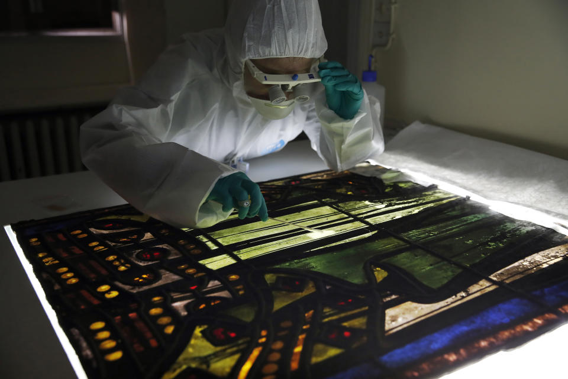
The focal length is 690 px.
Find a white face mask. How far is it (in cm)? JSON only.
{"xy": [273, 108], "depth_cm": 199.4}
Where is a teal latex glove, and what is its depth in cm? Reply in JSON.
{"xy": [239, 194], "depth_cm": 166.5}
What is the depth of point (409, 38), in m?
2.574
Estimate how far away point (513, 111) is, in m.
2.259
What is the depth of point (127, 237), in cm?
173.4
